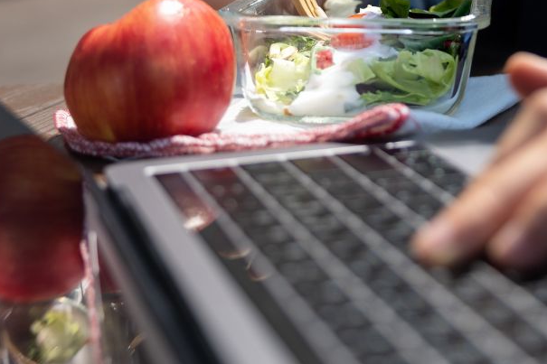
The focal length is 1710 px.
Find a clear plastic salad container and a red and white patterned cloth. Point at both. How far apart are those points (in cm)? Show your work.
Clear plastic salad container: at (356, 46), depth ~ 91.3 cm
Red and white patterned cloth: at (239, 136), depth ~ 84.9 cm
Difference in the image plane ~ 6.9 cm
Depth difference = 91.3 - 84.9 = 6.4 cm
Distance = sqrt(difference in the image plane**2 + depth difference**2) = sqrt(6.9**2 + 6.4**2) = 9.4 cm
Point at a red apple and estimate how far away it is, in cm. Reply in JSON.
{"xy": [151, 71], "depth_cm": 84.6}
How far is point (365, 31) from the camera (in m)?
0.908
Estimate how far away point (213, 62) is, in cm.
86.8
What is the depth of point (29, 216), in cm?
76.0
